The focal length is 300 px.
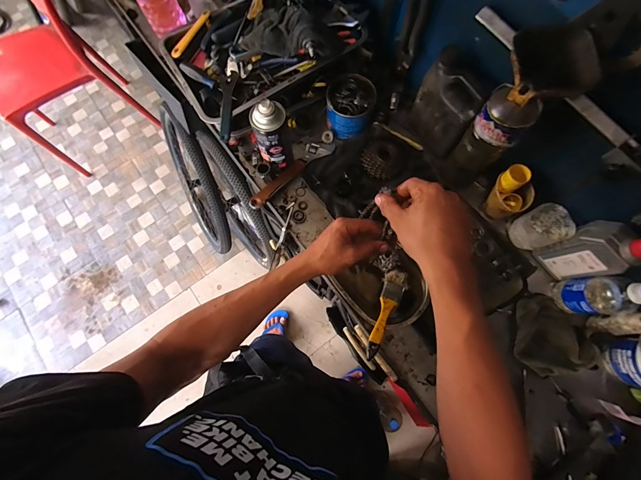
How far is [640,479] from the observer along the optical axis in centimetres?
46.9

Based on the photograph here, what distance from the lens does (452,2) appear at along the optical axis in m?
0.490

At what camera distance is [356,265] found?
23.35 inches

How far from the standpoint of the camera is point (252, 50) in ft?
1.948

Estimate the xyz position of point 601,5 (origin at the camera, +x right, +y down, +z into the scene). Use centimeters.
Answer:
(31.8, -26.6, 33.7)

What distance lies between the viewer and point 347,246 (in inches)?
17.08

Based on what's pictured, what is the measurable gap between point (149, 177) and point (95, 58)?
0.792 m

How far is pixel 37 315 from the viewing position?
56.23 inches

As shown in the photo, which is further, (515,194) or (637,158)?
(515,194)

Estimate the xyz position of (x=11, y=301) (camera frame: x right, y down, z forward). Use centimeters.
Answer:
(-148.9, 29.9, 144.0)

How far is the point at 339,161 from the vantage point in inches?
26.23

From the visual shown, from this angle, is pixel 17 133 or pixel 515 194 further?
pixel 17 133

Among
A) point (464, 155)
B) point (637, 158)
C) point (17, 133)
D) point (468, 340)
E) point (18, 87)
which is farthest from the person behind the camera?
point (17, 133)

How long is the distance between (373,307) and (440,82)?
16.83 inches

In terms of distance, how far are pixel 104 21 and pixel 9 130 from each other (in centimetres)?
89.0

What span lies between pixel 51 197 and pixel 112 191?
31.9 cm

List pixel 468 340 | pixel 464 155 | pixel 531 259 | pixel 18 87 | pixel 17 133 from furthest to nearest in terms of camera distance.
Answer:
pixel 17 133 > pixel 18 87 > pixel 531 259 > pixel 464 155 > pixel 468 340

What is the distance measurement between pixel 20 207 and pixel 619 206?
234.2 cm

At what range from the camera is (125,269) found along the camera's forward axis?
58.51 inches

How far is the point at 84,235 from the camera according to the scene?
1.530 m

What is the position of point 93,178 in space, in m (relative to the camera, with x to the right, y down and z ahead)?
(-1.239, -0.337, 1.630)

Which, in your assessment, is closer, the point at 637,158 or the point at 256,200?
the point at 637,158

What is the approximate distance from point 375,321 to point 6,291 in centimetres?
184.5
